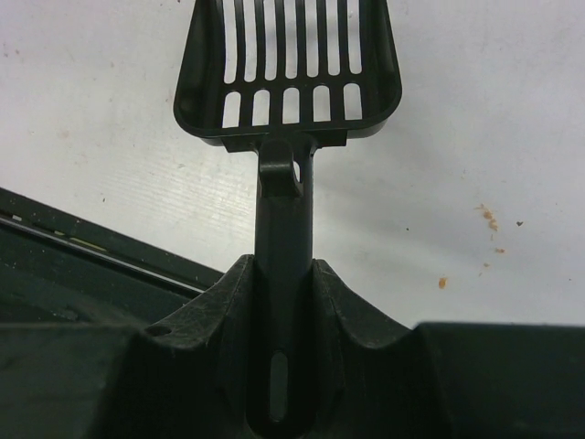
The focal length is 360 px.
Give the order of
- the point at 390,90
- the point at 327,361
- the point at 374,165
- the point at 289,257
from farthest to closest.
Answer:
1. the point at 374,165
2. the point at 390,90
3. the point at 289,257
4. the point at 327,361

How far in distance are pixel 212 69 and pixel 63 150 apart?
197mm

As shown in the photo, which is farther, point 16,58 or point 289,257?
point 16,58

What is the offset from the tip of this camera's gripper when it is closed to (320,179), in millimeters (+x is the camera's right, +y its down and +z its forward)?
(26, -49, 132)

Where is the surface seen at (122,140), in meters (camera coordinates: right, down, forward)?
(-0.139, -0.065, 0.297)

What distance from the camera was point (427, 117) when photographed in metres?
0.261

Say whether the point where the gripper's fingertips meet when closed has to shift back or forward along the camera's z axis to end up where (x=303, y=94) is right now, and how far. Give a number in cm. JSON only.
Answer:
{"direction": "forward", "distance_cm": 2.7}

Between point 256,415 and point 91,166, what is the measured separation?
27.3 centimetres

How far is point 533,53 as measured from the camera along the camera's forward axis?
24.3 cm

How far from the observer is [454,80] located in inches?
9.96

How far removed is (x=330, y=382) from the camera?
0.256 ft

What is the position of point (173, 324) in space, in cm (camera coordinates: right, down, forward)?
(-2.5, 2.3, 7.7)

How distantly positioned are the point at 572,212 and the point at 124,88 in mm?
356

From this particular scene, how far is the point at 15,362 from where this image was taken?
0.032 meters

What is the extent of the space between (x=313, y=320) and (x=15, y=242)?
342 mm

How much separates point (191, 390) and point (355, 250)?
0.243m

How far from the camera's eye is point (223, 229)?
301 mm

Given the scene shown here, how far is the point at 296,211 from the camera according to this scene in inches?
5.28

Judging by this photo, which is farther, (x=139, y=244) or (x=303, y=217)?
(x=139, y=244)

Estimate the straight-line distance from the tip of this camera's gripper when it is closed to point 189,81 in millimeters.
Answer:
96

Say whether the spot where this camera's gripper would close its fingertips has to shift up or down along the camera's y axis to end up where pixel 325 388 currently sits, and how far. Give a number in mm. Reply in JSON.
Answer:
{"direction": "down", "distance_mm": 22}

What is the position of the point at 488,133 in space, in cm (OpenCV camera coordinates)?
(14.3, -6.1, 25.7)

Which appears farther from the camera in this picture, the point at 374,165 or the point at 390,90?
the point at 374,165

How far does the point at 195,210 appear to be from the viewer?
301 mm

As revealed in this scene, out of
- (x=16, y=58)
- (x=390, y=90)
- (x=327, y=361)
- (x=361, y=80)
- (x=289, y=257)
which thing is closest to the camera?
(x=327, y=361)

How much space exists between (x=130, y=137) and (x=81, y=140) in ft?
0.147

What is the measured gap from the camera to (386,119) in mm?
149
